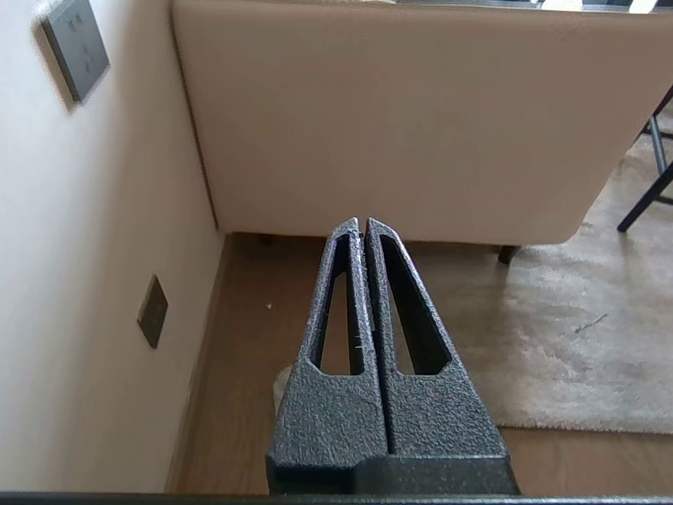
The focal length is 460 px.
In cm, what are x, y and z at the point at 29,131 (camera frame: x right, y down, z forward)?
(-25.7, -10.1, 37.5)

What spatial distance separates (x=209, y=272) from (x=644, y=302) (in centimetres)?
108.6

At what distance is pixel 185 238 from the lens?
833 mm

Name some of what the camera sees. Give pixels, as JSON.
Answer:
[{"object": "cloth", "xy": [281, 387]}]

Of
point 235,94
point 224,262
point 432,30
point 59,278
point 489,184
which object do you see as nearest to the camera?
point 59,278

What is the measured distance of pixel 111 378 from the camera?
549mm

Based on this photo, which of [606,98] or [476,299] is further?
[476,299]

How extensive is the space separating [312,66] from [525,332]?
0.78 metres

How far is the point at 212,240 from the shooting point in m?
1.04

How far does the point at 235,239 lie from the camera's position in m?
1.25

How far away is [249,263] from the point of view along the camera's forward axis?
120.7 cm

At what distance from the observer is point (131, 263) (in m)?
0.59

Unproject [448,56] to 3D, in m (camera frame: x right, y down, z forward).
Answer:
(0.179, -0.315, 0.747)

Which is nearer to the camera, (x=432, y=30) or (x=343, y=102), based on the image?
(x=432, y=30)

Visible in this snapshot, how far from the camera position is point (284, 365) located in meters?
1.03

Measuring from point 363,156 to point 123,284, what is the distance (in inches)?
20.19

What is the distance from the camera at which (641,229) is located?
135.3 cm

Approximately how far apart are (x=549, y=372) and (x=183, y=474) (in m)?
0.81
